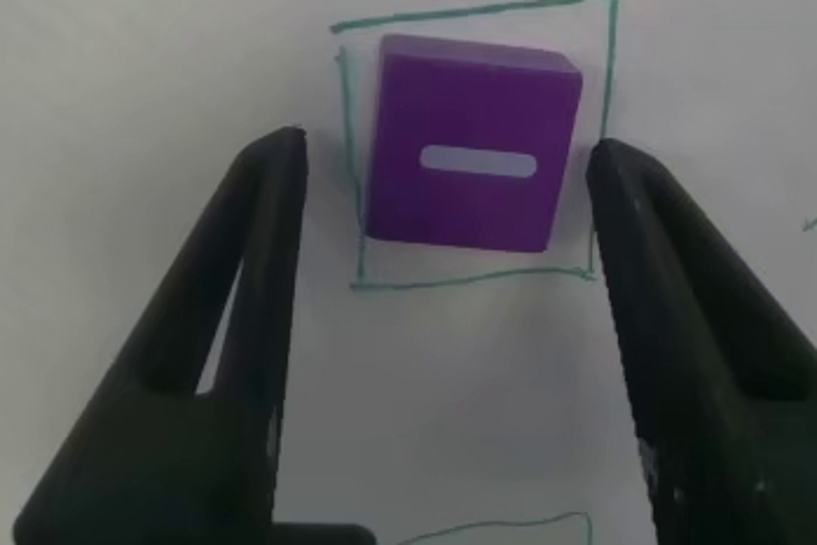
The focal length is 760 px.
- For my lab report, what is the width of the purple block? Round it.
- 3 centimetres
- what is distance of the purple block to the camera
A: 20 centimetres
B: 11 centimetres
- B: 11 centimetres
